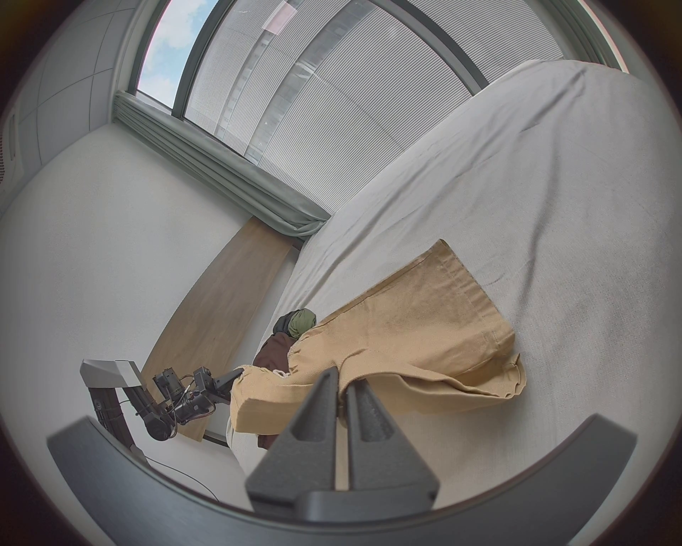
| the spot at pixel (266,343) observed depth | 25 inches |
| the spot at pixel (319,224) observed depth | 54 inches |
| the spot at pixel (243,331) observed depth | 37 inches |
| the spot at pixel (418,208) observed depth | 18 inches |
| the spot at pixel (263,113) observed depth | 37 inches |
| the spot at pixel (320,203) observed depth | 54 inches |
